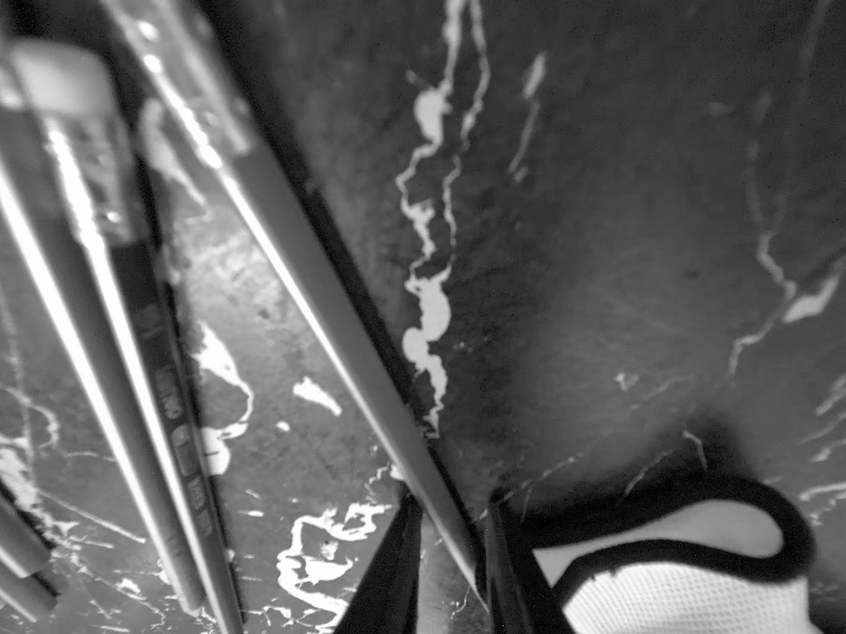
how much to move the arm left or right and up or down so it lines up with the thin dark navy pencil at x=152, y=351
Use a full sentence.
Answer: In the wrist camera view, aligning the jaws with the thin dark navy pencil at x=152, y=351 takes a move of 5.0 cm to the left and 5.8 cm up.
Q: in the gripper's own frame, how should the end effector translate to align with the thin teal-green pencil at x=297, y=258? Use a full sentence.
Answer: For a straight-on approach to the thin teal-green pencil at x=297, y=258, shift the end effector 2.3 cm to the left and 7.3 cm up.
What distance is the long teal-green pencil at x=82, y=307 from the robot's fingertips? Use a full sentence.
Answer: The gap from the gripper tips to the long teal-green pencil at x=82, y=307 is around 8.8 cm.
